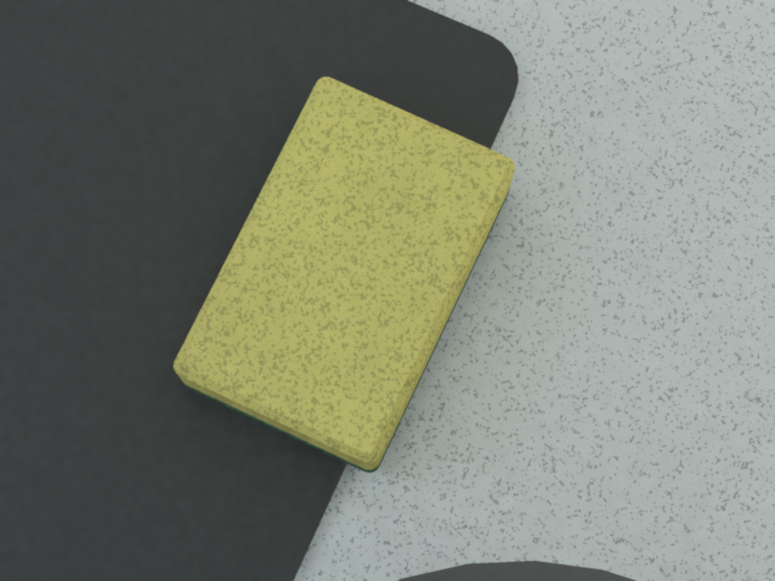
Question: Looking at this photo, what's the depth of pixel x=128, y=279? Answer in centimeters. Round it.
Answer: 43 centimeters.

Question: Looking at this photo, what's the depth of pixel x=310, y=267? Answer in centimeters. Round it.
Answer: 40 centimeters.

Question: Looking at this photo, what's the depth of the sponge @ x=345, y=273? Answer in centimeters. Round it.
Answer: 40 centimeters.

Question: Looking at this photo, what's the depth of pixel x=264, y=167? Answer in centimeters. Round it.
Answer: 43 centimeters.

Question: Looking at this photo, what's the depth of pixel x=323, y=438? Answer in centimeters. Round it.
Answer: 39 centimeters.

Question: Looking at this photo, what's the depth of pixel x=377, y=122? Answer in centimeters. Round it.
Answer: 41 centimeters.

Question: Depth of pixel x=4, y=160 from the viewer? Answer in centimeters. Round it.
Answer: 43 centimeters.

